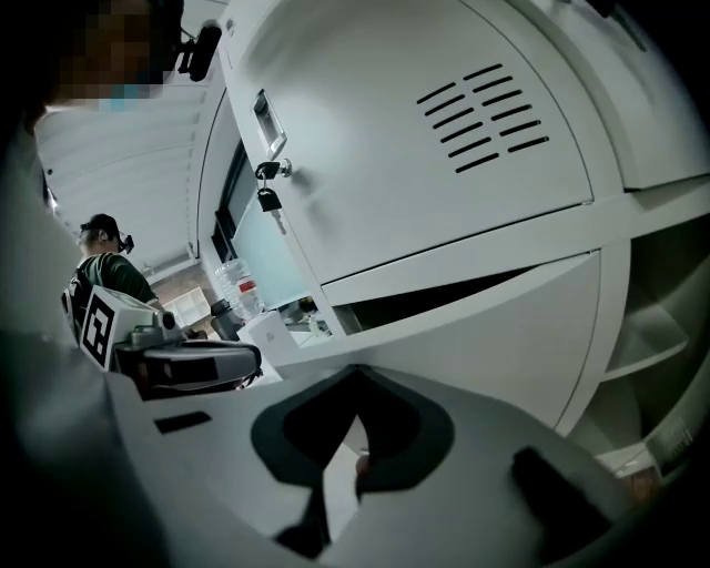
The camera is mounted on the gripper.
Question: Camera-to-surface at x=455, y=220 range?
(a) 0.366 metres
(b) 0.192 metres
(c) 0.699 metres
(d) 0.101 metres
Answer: (d)

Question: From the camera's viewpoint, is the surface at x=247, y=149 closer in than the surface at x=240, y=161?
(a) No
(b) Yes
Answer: (b)

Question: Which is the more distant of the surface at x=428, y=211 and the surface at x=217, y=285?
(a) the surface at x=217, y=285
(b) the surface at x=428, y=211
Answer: (a)

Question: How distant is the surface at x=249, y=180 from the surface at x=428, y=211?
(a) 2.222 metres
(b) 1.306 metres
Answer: (a)

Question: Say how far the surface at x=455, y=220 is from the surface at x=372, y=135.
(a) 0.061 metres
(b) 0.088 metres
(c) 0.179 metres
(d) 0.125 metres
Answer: (b)

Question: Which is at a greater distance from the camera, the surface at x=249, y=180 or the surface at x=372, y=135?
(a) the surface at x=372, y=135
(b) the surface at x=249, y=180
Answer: (b)

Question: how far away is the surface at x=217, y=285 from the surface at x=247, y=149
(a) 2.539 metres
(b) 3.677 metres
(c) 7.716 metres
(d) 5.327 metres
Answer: (b)

